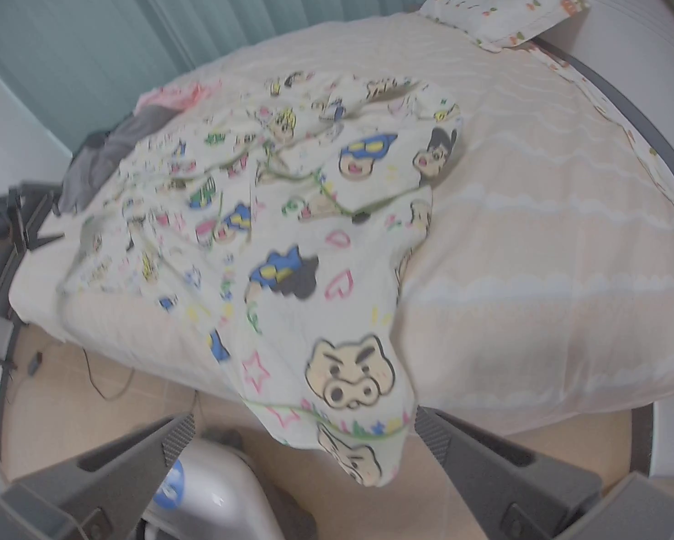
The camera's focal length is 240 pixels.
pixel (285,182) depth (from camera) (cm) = 21.4
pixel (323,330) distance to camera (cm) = 14.1
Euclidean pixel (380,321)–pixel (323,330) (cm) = 3.5
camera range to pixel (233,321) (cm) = 15.8
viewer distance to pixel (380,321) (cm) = 13.6
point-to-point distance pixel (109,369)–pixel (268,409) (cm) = 102.2
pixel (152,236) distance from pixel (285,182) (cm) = 17.1
